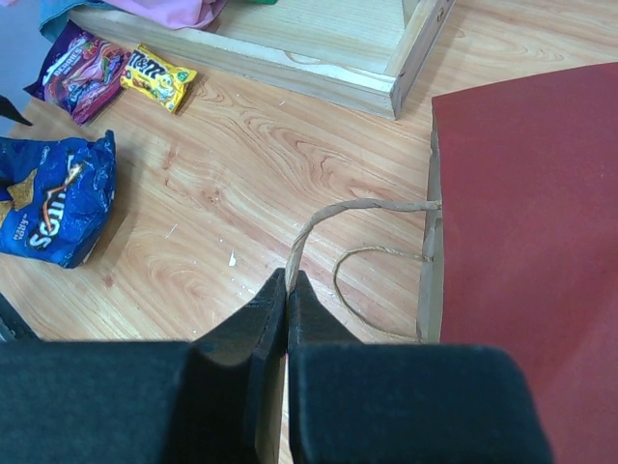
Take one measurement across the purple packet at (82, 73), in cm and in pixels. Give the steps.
Physical span ≈ 11.7 cm
Edges: (61, 108), (103, 40)
Span in pixels = sqrt((103 - 61)^2 + (108 - 40)^2) = 80 px
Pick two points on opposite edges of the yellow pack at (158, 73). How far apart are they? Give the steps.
Physical span ≈ 5.0 cm
Edges: (148, 95), (165, 62)
Span in pixels = sqrt((165 - 148)^2 + (95 - 62)^2) = 37 px
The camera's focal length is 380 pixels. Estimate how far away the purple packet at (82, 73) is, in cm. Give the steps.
Distance from the camera = focal length * physical span / span in pixels = 380 * 11.7 / 80 = 55.6 cm
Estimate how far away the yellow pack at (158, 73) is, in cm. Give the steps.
Distance from the camera = focal length * physical span / span in pixels = 380 * 5.0 / 37 = 51.4 cm
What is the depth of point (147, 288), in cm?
44.1
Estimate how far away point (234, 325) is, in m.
0.088
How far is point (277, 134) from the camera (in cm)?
43.2
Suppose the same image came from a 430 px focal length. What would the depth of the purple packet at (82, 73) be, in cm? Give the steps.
Distance from the camera = focal length * physical span / span in pixels = 430 * 11.7 / 80 = 62.9 cm
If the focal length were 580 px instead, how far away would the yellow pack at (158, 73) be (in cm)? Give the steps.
Distance from the camera = focal length * physical span / span in pixels = 580 * 5.0 / 37 = 78.4 cm
